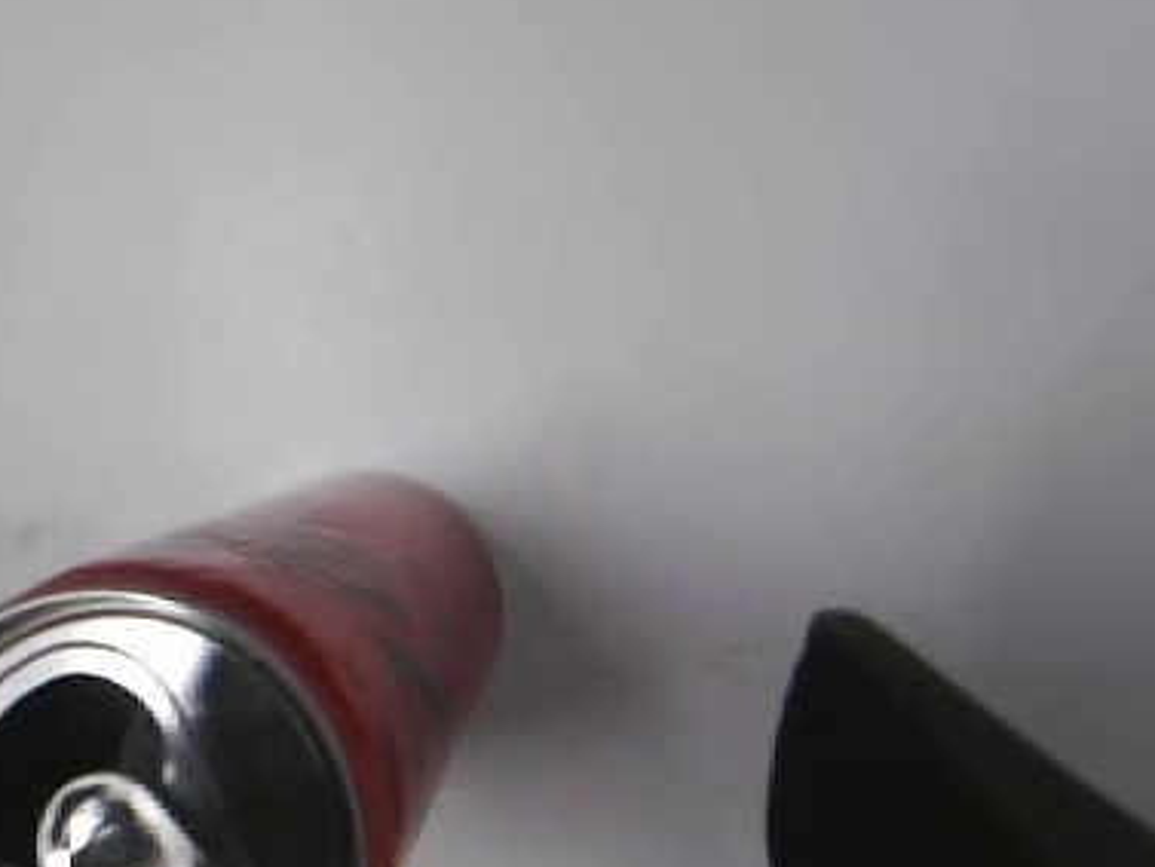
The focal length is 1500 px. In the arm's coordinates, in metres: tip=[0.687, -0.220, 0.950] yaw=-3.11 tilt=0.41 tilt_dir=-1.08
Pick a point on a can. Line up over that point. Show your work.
Can: at (219, 782)
Spot straight below the gripper: (429, 684)
Gap right in the picture ≈ -0.016 m
Gap up in the picture ≈ -0.004 m
Picture right, in the arm's axes = (cos(yaw), sin(yaw)) = (cos(-3.11), sin(-3.11)) = (-1.000, -0.032)
Picture up, in the arm's axes = (-sin(yaw), cos(yaw)) = (0.032, -1.000)
Move = gap right × picture right + gap up × picture up = -0.016 × (-1.000, -0.032) + (-0.004) × (0.032, -1.000) = (0.016, 0.005) m
Goal = tip + move = (0.687, -0.220) + (0.016, 0.005) = (0.703, -0.215) m
Distance to move = √(0.016² + 0.005²) = 0.017 m
Lined up before the move (within 0.02 m)? 0.017 < 0.02, so yes
